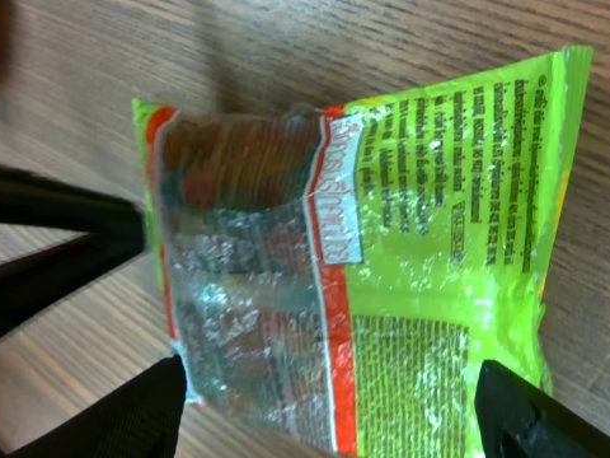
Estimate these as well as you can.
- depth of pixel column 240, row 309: 14.9 cm
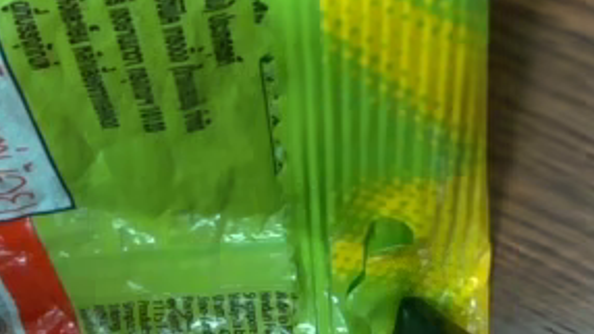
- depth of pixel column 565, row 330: 10.0 cm
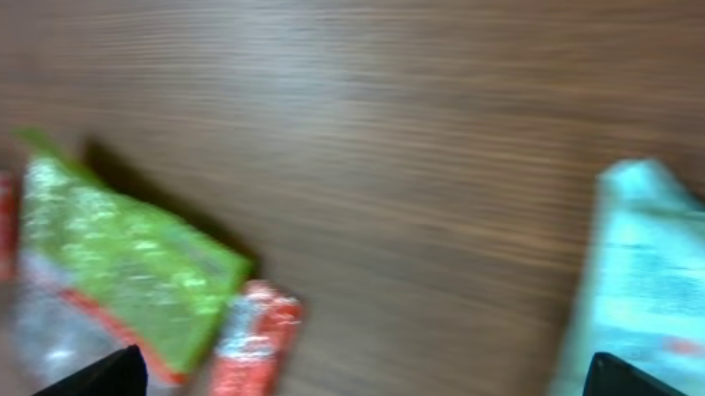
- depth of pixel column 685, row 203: 13.5 cm
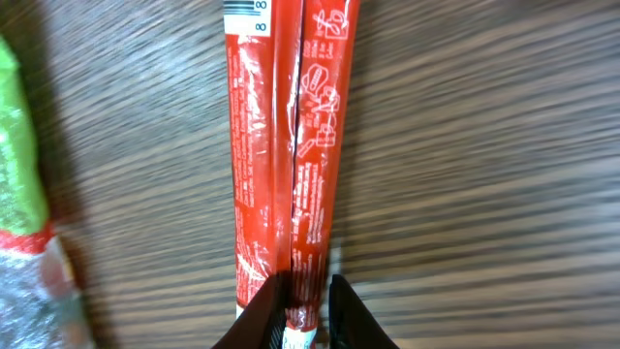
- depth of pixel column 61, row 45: 9.1 cm
